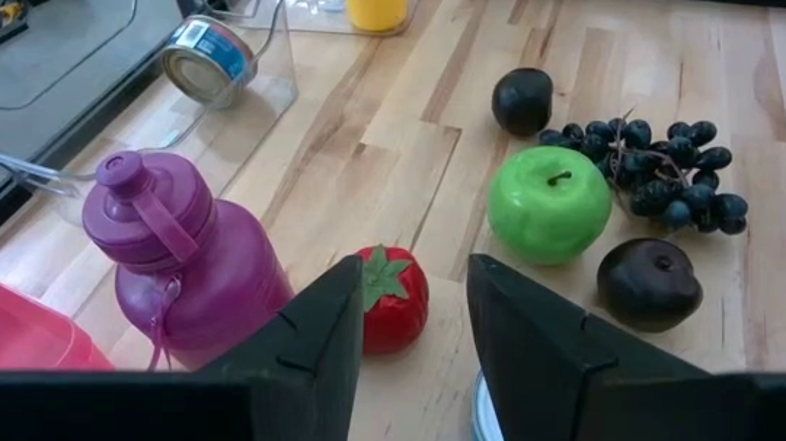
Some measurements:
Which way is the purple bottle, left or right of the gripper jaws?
left
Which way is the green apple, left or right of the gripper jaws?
right
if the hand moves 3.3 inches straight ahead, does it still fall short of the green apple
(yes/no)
yes
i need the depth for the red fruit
11 inches
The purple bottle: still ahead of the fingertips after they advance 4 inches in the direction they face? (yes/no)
no
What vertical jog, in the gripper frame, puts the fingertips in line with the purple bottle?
down: 2 inches
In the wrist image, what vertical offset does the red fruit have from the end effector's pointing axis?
down: 4 inches
